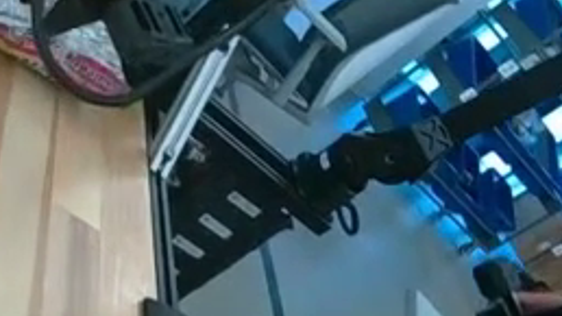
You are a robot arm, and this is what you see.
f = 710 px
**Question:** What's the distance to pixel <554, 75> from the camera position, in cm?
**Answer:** 74.4 centimetres.

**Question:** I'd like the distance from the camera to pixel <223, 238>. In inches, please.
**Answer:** Roughly 31.8 inches from the viewpoint.

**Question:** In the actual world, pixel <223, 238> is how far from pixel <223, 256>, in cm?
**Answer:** ~2.6 centimetres

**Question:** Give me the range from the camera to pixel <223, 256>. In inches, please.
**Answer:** Depth: 32.3 inches.

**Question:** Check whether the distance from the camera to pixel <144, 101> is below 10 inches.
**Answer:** nope

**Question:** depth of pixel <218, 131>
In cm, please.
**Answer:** About 74.3 centimetres from the camera.

